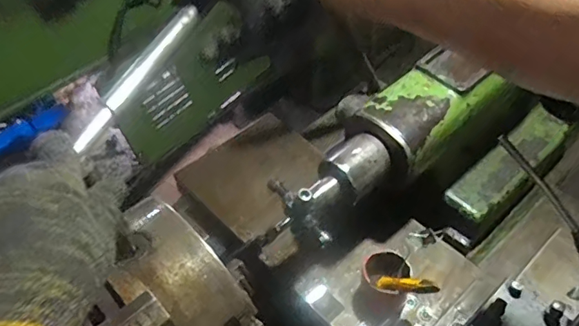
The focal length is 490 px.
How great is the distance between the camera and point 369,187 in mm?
603

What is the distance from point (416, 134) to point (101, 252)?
1.465 feet

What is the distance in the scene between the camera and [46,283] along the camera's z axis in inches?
10.36

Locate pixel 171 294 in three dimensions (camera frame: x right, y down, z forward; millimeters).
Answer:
(-98, 110, 411)

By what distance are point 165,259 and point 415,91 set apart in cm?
41.3

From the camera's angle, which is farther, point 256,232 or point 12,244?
point 256,232

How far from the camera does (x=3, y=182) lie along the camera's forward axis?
0.931ft

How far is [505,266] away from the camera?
2.131 ft

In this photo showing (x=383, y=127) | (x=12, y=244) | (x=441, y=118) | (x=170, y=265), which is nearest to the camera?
(x=12, y=244)

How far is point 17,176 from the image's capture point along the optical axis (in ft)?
0.946

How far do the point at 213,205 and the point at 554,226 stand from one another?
1.719 feet

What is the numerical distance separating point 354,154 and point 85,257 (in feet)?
1.255

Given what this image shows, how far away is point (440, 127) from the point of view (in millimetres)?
690

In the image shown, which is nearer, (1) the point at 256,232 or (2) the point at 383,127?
(2) the point at 383,127

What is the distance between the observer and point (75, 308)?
0.274 m

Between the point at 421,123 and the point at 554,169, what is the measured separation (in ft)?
0.576

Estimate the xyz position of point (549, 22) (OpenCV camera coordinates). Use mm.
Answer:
(155, -84, 295)

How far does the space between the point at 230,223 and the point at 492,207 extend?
0.419m

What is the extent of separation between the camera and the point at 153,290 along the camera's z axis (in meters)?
0.408

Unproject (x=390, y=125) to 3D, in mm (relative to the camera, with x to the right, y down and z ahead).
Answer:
(125, -46, 609)

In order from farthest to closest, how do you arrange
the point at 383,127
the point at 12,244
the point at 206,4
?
the point at 206,4 > the point at 383,127 > the point at 12,244

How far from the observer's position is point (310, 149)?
816 mm

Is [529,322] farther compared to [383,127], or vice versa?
[383,127]
